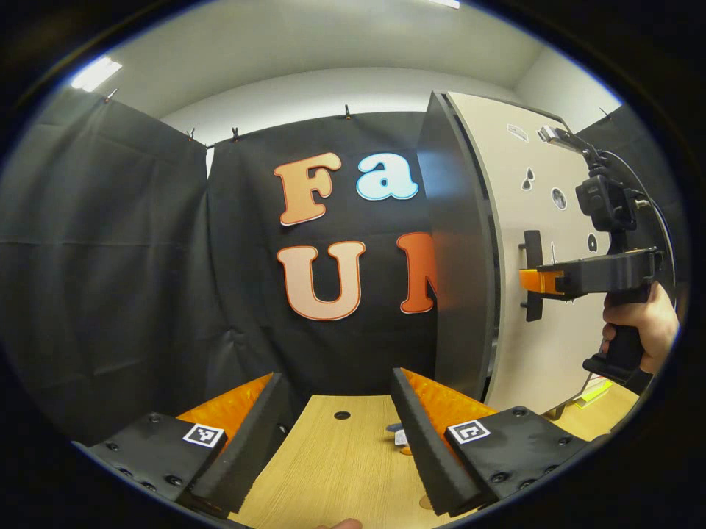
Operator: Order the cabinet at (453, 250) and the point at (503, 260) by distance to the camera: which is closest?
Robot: The point at (503, 260)
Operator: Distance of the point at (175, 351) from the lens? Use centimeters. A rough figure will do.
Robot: 53 centimeters
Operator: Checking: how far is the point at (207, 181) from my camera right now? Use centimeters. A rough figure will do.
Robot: 79 centimeters
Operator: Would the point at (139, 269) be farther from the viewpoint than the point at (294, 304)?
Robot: No
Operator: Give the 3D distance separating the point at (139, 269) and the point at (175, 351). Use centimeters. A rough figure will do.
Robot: 31 centimeters
